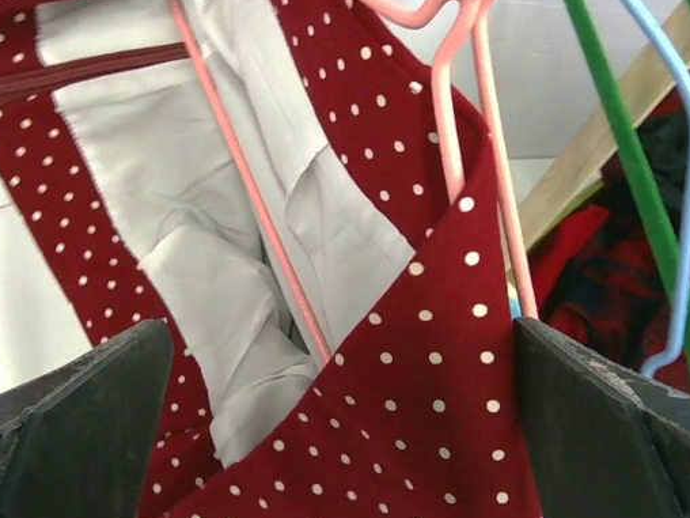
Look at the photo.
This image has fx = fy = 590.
Q: Estimate, in the real 3D scene, the distance from the spot at pixel (x=624, y=295) to the spot at pixel (x=594, y=205). Tell me briefly.
A: That's roughly 8.4 cm.
Q: What's the z-distance of the spot at pixel (x=97, y=393) from the camera? Tell me briefly.
A: Looks like 10.4 cm.
Q: For this photo, is the spot at pixel (x=448, y=318) or the spot at pixel (x=594, y=205) closer to the camera? Tell me briefly.
A: Should be the spot at pixel (x=448, y=318).
Q: Estimate depth: the spot at pixel (x=486, y=186). Tell me briefly.
A: Its depth is about 14.8 cm.
Q: How far off is the spot at pixel (x=307, y=486) from whoever took this picture? Tell me briefly.
A: About 19.8 cm from the camera.
Q: Camera distance of the spot at pixel (x=125, y=374)? Tell me briefly.
A: The depth is 11.7 cm.
